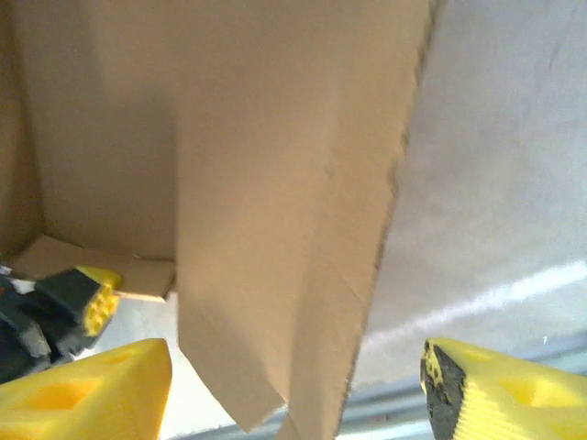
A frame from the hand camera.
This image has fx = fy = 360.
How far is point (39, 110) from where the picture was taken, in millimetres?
I'd estimate 321 millimetres.

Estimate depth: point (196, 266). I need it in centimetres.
Somewhere near 29.0 centimetres.

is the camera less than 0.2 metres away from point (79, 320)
No.

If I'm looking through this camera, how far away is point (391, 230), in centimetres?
Roughly 26.6 centimetres from the viewpoint.

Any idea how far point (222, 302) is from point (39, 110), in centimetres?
Best guess: 24.3 centimetres.

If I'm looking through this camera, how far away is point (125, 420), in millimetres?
The camera is 71 millimetres from point (125, 420).

